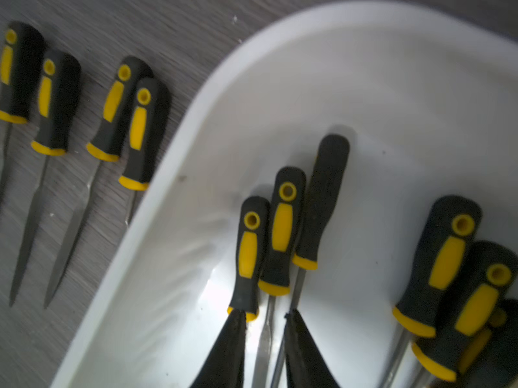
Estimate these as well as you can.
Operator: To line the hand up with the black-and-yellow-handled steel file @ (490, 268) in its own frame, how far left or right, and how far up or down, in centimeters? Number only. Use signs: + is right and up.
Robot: 9.1, 2.3
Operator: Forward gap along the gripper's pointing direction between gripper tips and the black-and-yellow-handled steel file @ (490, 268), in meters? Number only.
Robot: 0.006
